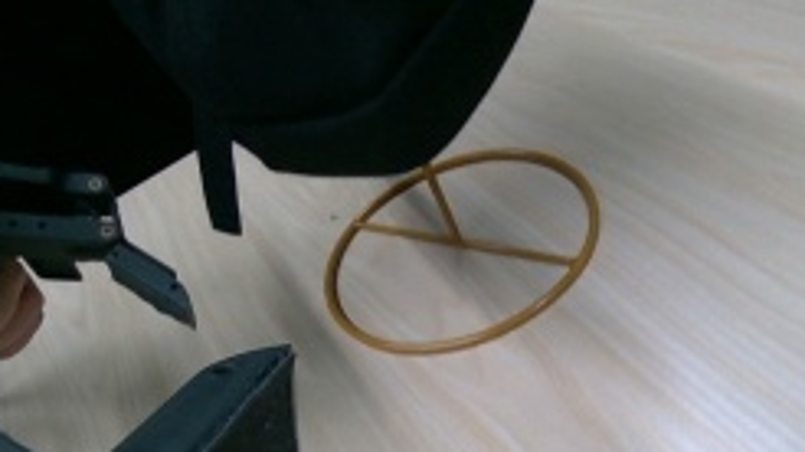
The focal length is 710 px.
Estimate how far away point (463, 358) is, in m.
0.34
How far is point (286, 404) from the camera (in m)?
0.09
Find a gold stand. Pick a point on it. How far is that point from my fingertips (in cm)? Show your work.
Where the fingertips would meet: pixel (542, 375), depth ≈ 11.2 cm
Gold stand: pixel (449, 240), depth ≈ 40.4 cm
Forward = object depth - fingertip depth = 40.4 - 11.2 = 29.2 cm
Right of the fingertips ≈ -2.9 cm
Down from the fingertips ≈ -5.9 cm
Distance = sqrt(forward^2 + right^2 + down^2) = sqrt(29.2^2 + (-2.9)^2 + (-5.9)^2) = 29.9 cm
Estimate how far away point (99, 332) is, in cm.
45.8
